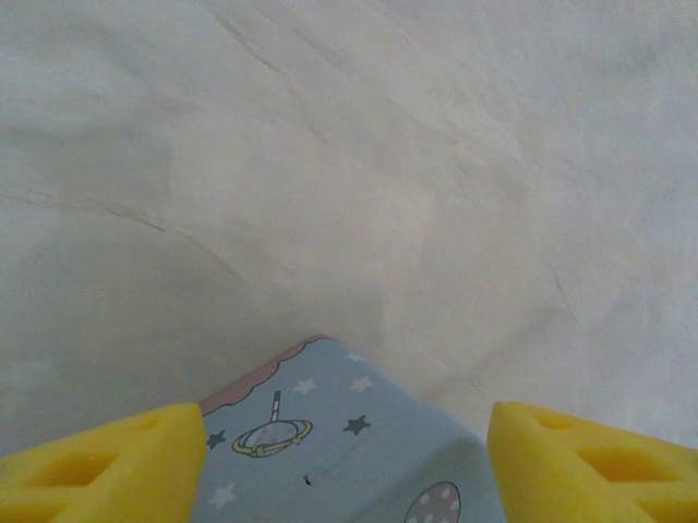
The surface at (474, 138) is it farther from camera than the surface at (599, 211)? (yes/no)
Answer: no
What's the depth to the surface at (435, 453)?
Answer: 91 millimetres or so.
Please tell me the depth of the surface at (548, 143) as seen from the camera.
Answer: Close to 194 millimetres.
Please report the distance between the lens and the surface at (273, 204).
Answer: Estimated at 141 millimetres.
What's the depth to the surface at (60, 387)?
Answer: Approximately 123 millimetres.
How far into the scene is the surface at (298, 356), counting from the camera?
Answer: 147 millimetres, roughly.
